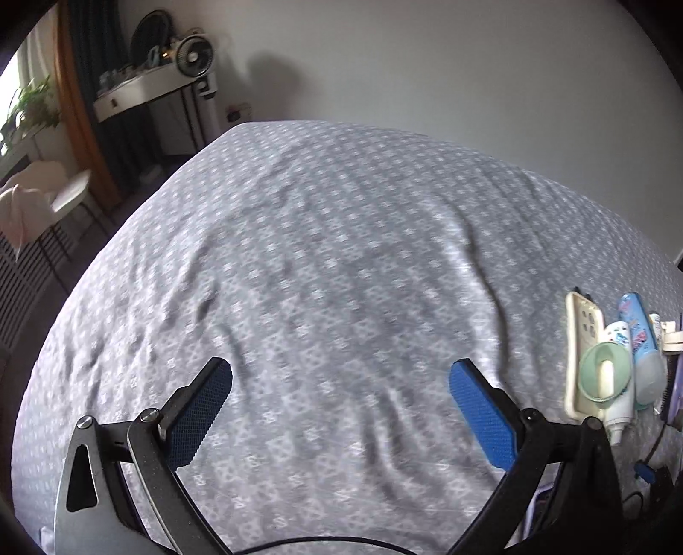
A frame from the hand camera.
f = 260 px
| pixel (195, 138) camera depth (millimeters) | 1098 |
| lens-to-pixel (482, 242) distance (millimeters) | 286 |
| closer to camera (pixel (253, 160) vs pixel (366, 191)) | pixel (366, 191) |
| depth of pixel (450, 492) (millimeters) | 139 |
